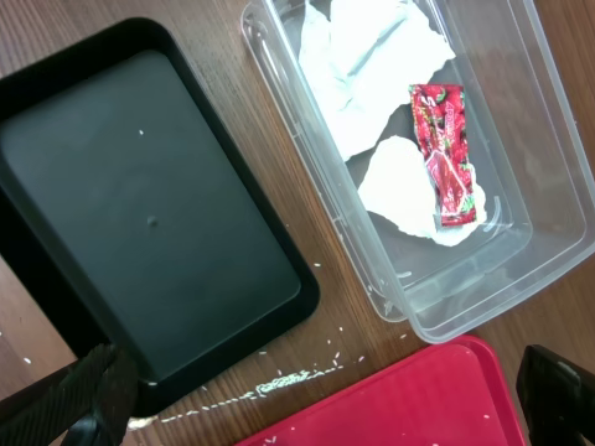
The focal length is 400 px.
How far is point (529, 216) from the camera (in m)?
0.406
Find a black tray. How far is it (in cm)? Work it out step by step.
Position in the image: (84, 155)
Opposite edges: (30, 66), (222, 370)
Span in the image = sqrt((222 - 30)**2 + (370 - 66)**2) = 360 px
True span ~ 28.4 cm
Distance = focal length * true span / span in the image = 400 * 28.4 / 360 = 31.6 cm
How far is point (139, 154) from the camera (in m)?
0.338
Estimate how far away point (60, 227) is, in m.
0.328
